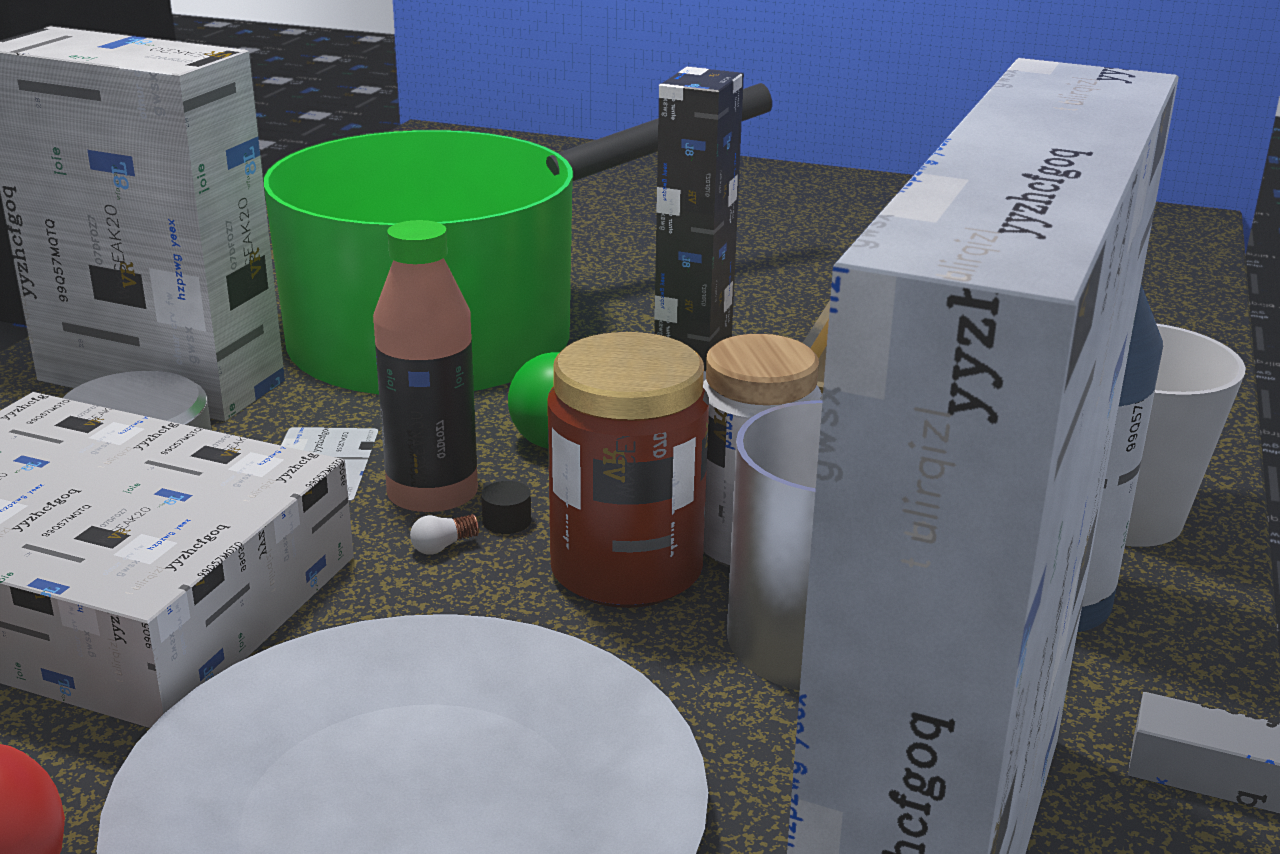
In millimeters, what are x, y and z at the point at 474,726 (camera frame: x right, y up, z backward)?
(-72, -130, -635)

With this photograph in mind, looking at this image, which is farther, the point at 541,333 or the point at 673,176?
the point at 541,333

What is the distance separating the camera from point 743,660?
68.3cm

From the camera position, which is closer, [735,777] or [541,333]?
[735,777]

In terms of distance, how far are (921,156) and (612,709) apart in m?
0.840

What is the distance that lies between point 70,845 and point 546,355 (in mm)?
384

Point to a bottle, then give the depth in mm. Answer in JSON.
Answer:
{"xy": [425, 374], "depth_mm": 764}

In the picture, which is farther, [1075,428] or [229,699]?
[229,699]

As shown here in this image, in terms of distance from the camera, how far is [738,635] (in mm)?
682

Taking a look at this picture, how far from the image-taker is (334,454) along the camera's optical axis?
85.7 cm

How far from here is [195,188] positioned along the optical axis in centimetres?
82.5

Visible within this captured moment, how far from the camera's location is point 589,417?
0.678 m

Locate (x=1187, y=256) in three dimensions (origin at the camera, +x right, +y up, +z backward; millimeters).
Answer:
(436, 136, -1168)

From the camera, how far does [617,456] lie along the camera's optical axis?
2.222 feet

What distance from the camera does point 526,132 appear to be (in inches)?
57.19

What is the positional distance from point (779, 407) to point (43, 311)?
49.4 cm

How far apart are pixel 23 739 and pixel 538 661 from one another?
0.731ft

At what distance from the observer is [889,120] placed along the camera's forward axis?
1.333 meters
